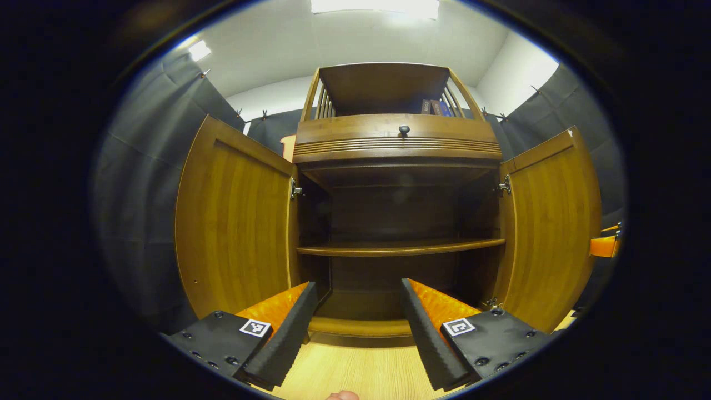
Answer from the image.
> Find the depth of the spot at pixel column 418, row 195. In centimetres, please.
The depth is 74.2 cm.
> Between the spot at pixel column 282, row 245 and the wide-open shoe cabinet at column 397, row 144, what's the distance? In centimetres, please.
They're about 38.8 cm apart.
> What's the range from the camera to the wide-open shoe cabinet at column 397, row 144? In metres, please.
I'd say 0.413 m.
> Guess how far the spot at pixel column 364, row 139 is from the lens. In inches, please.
Estimated at 16.8 in.
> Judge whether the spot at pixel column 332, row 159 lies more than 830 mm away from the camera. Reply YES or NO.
NO
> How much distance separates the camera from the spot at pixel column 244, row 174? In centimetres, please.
Close to 26.5 cm.
